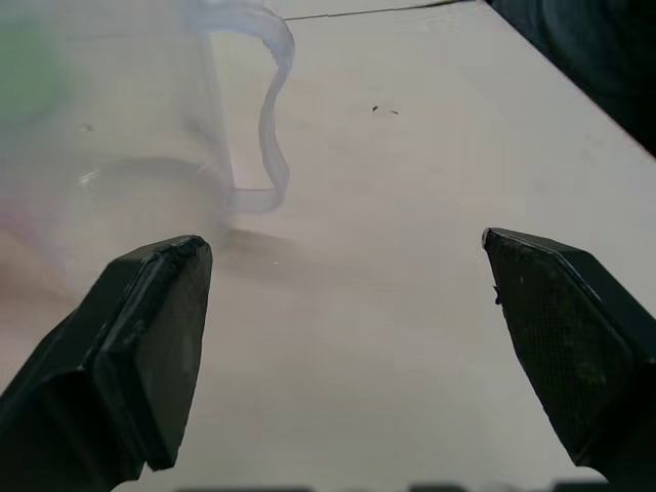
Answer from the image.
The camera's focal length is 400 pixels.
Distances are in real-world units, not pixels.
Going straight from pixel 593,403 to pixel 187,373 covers 2.8 inches.
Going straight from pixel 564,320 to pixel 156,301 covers 2.7 inches.
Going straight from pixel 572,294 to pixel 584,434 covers 0.9 inches.
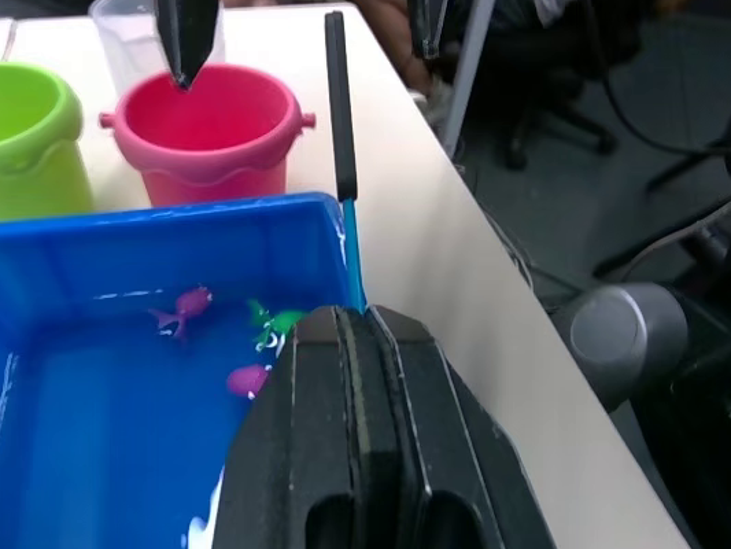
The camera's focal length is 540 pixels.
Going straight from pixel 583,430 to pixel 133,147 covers 11.8 inches.
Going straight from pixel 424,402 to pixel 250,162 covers 10.7 inches.
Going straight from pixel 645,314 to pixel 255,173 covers 12.8 inches.
